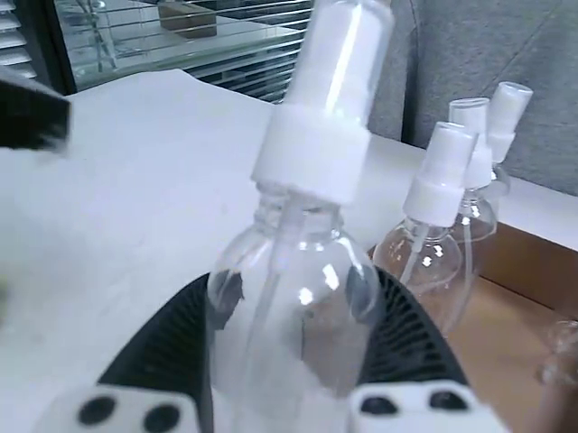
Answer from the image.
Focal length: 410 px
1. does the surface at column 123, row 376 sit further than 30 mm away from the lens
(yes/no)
yes
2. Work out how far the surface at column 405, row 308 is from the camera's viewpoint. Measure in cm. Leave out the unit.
11
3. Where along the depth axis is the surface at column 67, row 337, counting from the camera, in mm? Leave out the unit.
261
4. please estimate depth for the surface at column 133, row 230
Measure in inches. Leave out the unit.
14
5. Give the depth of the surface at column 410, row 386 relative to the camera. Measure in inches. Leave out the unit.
3
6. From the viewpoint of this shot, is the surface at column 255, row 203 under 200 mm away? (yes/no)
no
